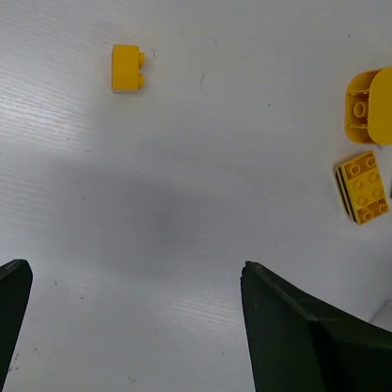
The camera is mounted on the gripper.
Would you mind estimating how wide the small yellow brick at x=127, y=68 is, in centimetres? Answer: 2.2 cm
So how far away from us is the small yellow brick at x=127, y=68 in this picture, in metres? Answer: 0.274 m
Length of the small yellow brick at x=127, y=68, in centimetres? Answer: 3.3 cm
